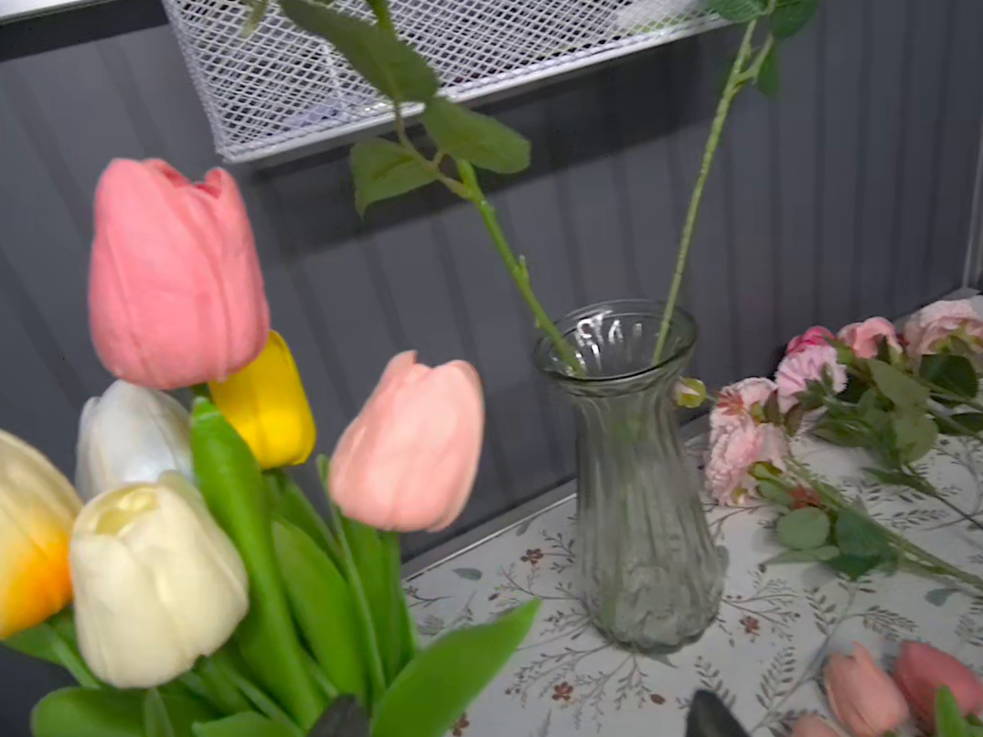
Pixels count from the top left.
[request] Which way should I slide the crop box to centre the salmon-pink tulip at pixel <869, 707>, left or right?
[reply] right
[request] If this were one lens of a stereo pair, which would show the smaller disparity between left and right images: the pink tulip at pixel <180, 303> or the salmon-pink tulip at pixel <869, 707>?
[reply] the salmon-pink tulip
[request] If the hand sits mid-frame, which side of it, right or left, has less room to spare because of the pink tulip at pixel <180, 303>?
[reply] left
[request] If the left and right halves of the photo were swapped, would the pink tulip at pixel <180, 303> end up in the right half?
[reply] yes
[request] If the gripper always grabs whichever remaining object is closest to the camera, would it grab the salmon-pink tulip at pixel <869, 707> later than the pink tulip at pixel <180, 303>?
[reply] yes
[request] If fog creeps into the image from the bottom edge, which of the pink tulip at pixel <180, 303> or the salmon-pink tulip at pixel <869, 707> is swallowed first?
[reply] the salmon-pink tulip
